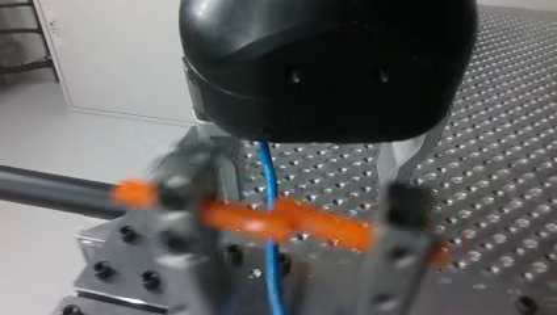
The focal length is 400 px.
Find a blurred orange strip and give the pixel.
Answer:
(309, 222)

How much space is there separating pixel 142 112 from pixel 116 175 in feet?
1.191

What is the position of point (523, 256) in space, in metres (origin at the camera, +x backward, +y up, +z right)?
(-0.259, -0.059, 0.156)

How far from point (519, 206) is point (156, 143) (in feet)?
4.707

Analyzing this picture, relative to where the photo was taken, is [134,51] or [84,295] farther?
[134,51]

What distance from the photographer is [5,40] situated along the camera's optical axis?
177.8cm

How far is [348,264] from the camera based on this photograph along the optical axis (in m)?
0.248

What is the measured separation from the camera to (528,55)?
0.544m

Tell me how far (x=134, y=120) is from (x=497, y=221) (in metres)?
1.622

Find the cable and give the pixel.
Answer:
[267,177]

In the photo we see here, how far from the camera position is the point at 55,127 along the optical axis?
162.3 cm

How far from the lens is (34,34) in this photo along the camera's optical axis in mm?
1775

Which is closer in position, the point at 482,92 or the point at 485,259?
the point at 485,259

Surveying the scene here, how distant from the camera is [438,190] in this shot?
30.9 cm

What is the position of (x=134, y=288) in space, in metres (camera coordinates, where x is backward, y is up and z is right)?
(-0.228, -0.069, -0.084)

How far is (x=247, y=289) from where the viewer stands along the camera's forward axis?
0.746 feet

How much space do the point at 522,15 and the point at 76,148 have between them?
146.6 cm

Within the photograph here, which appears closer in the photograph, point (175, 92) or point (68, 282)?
point (68, 282)

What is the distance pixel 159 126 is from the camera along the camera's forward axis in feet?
5.453
